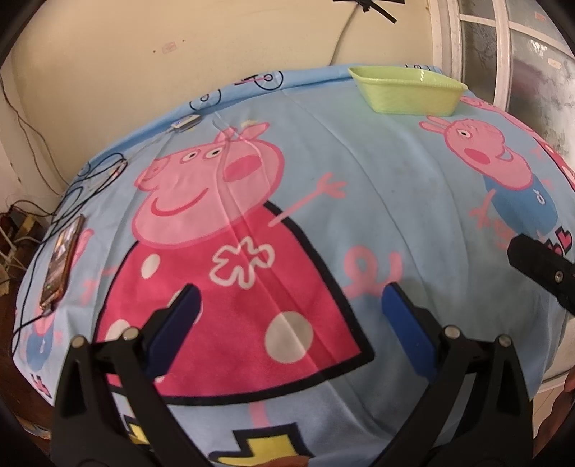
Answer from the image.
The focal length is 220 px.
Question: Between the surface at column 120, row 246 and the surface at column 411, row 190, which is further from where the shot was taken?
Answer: surface at column 120, row 246

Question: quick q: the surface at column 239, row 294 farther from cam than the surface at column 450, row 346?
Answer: Yes

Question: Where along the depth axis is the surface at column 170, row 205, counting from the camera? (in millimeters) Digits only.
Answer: 201

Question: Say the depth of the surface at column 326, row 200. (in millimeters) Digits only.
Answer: 161

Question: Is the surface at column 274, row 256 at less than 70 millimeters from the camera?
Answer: No

